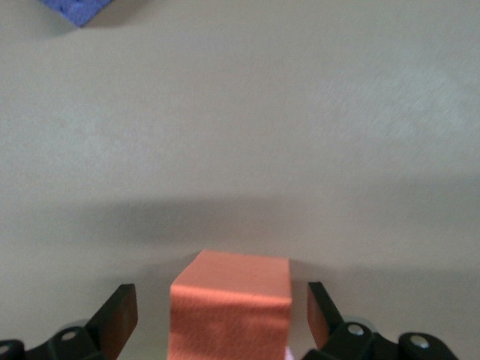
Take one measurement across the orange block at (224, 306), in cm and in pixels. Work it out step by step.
Physical size ≈ 5.7 cm
Edge pixels: (171, 304), (289, 309)
Size in the image = √((289 − 171)² + (309 − 304)²) = 118 px
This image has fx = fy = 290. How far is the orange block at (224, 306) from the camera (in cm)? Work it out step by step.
Distance = focal length × physical size ÷ size in the image = 290 × 5.7 ÷ 118 = 14.0 cm
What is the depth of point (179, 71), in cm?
19.9
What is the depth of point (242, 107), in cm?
19.4
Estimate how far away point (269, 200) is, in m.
0.194
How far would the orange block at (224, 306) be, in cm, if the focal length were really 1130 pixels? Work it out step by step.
Distance = focal length × physical size ÷ size in the image = 1130 × 5.7 ÷ 118 = 54.6 cm
